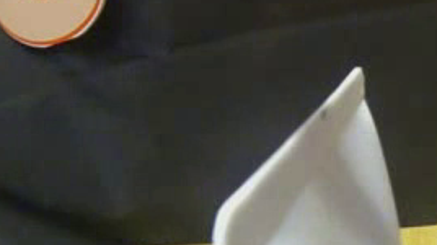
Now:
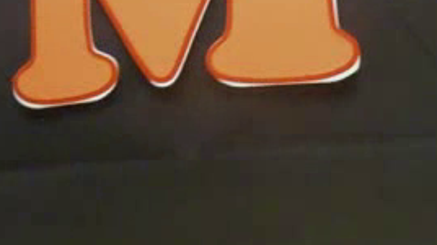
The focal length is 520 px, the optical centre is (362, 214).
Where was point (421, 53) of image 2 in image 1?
out of view
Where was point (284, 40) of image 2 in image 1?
out of view
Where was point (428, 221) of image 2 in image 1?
out of view
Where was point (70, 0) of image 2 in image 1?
out of view
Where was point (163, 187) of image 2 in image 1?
out of view
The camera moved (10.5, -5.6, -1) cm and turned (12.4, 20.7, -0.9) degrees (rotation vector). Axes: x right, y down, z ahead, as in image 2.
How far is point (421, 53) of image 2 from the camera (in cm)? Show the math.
In image 1: out of view, so can't triangulate
Depth ~ 50.6 cm
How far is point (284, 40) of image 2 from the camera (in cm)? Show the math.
In image 1: out of view, so can't triangulate
Depth ~ 47.2 cm
